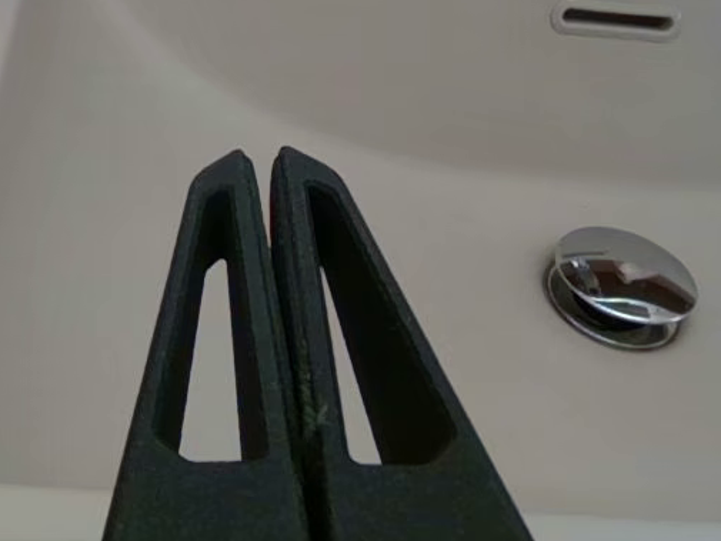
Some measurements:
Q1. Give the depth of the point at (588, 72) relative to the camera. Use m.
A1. 0.495m

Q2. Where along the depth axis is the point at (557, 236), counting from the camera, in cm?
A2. 48.8cm

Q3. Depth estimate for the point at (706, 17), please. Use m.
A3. 0.492m

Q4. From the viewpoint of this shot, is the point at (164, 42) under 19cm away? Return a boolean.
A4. false

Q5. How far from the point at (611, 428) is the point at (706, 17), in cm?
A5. 22.0cm

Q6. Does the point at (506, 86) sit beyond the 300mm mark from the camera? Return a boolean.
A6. true

